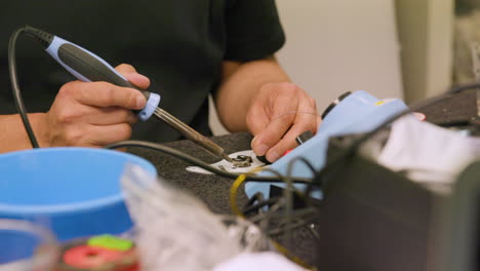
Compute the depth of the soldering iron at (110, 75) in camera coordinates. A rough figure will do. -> ~68cm
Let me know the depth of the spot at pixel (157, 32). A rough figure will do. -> ~92cm
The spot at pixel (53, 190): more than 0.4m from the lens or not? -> Yes
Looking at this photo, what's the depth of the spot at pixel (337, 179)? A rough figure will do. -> ~47cm
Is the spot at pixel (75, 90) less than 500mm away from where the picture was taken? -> No
